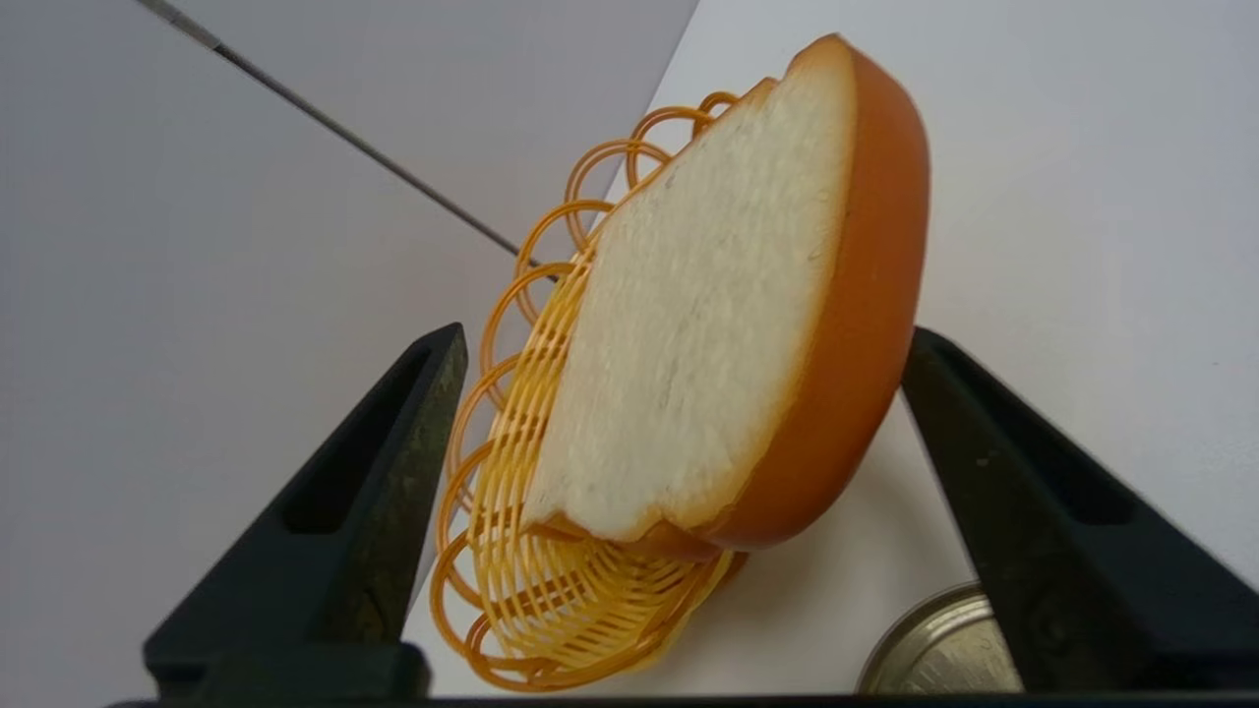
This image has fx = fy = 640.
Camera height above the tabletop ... 175 millimetres
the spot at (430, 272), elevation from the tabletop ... 72 millimetres
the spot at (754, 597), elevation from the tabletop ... 0 millimetres
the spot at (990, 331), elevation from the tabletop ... 0 millimetres
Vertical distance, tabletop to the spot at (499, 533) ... 47 millimetres
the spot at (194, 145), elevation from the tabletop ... 163 millimetres
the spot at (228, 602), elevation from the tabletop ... 150 millimetres
